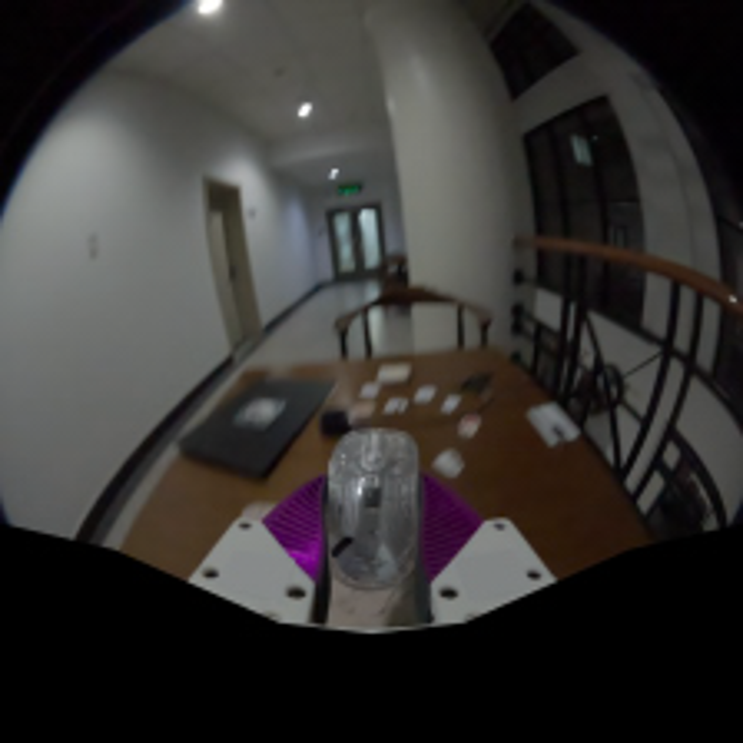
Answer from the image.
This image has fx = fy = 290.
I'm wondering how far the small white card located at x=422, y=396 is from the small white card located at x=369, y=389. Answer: ~116 mm
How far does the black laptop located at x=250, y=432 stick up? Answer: ~17 mm
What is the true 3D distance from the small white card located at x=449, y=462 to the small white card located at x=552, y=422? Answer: ~209 mm
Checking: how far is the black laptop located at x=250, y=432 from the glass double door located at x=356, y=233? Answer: ~6525 mm
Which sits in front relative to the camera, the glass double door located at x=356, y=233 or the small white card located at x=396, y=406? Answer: the small white card
